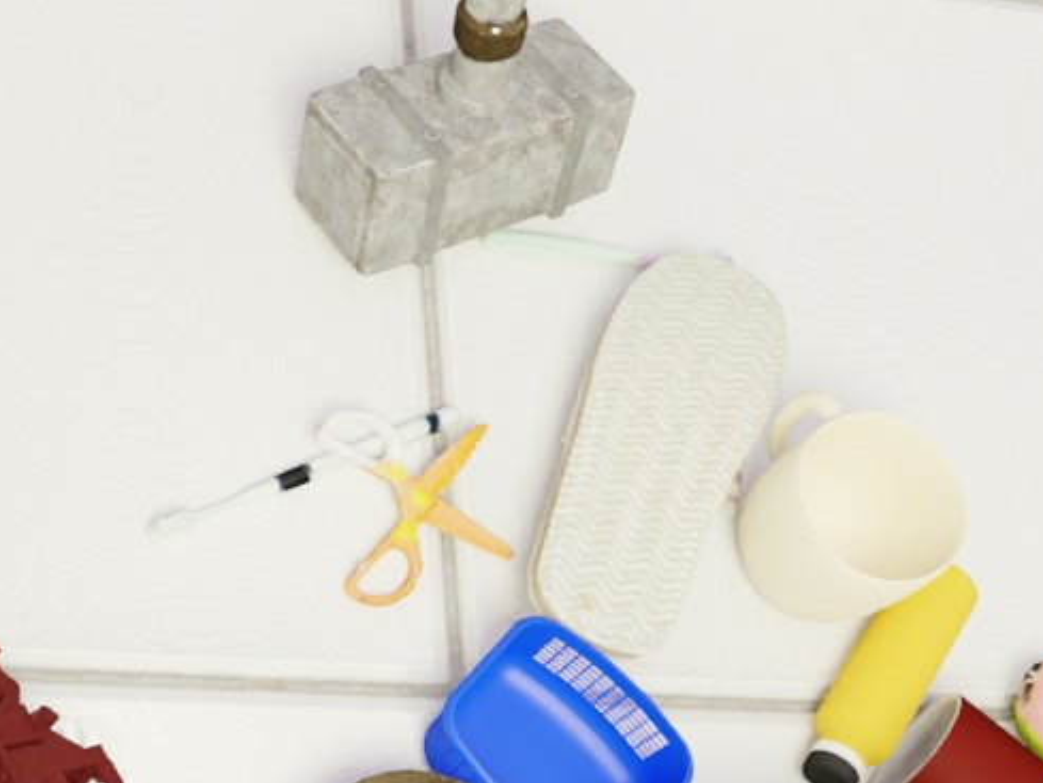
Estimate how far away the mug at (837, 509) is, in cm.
103.2
